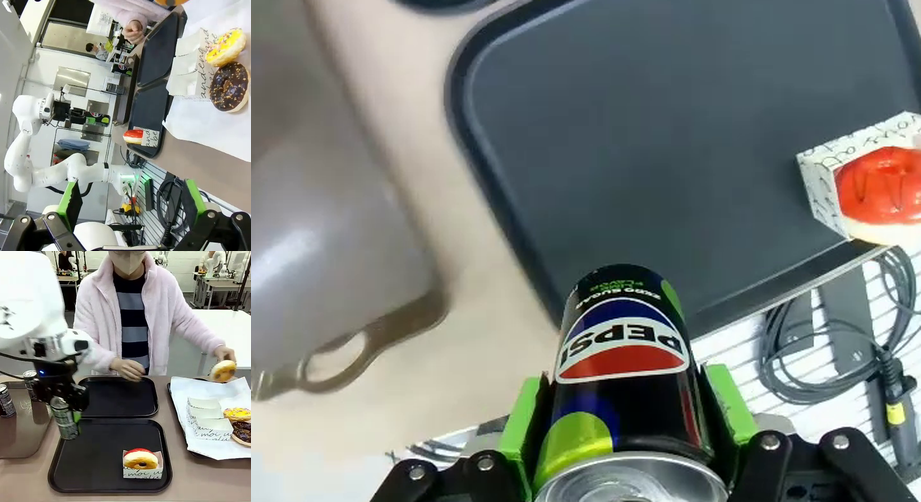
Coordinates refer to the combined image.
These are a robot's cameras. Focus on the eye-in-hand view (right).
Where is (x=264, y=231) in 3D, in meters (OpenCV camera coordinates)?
(-0.270, -0.020, 0.322)

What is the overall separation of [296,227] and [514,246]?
18.5cm

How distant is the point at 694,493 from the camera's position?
99mm

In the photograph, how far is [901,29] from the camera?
0.264 m

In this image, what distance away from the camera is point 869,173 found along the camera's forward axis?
24.8 centimetres

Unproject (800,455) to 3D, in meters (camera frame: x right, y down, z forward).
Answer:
(0.051, 0.048, 0.093)

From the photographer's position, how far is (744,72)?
0.933 ft

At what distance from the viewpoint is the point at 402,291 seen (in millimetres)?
340

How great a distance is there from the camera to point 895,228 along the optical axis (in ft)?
0.756

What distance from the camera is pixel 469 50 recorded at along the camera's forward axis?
0.280 metres

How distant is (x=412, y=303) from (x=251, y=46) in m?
0.252

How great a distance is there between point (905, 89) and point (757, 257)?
18.3 centimetres

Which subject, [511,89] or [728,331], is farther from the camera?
[728,331]

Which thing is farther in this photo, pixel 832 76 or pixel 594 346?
pixel 832 76

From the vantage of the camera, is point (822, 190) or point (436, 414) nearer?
point (822, 190)

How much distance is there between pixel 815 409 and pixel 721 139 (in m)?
0.473

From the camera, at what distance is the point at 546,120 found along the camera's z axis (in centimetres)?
29.7

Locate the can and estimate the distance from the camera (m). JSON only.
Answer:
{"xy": [621, 364], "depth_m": 0.125}
